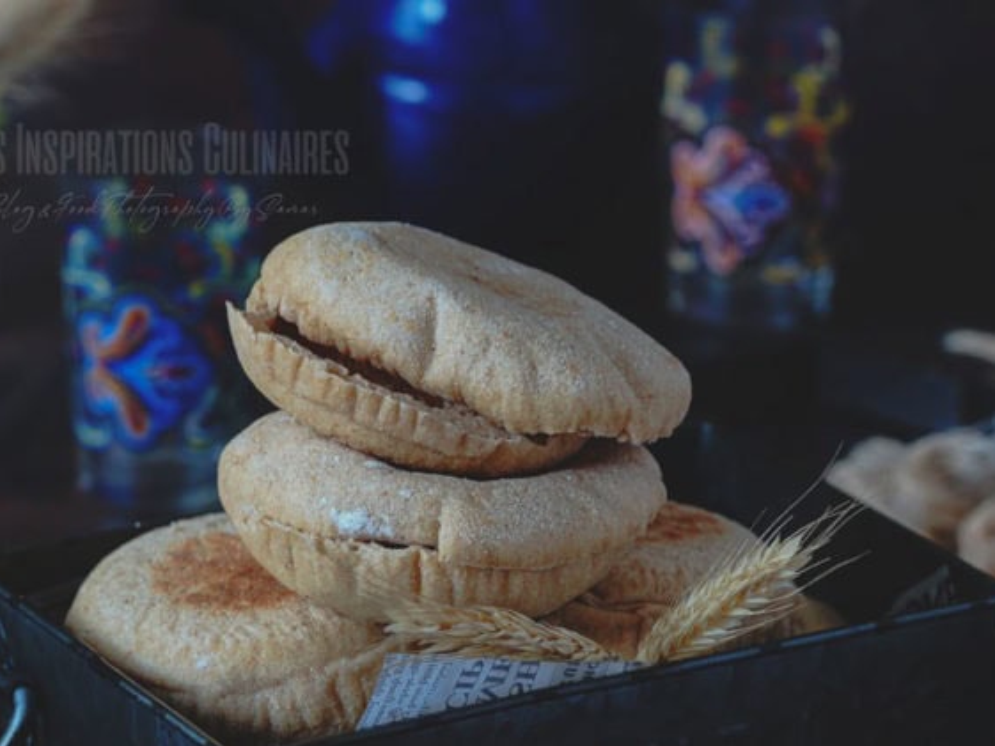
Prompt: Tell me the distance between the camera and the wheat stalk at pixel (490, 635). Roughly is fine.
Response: 661mm

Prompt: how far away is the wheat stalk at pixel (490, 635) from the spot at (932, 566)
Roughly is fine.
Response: 152mm

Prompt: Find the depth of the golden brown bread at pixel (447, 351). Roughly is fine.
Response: 669mm

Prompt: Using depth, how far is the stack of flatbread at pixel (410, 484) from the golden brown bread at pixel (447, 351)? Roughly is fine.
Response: 33mm

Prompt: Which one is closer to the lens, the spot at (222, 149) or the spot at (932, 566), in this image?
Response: The spot at (932, 566)

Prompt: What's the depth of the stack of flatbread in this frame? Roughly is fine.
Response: 668mm

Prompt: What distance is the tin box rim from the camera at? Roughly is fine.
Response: 673mm

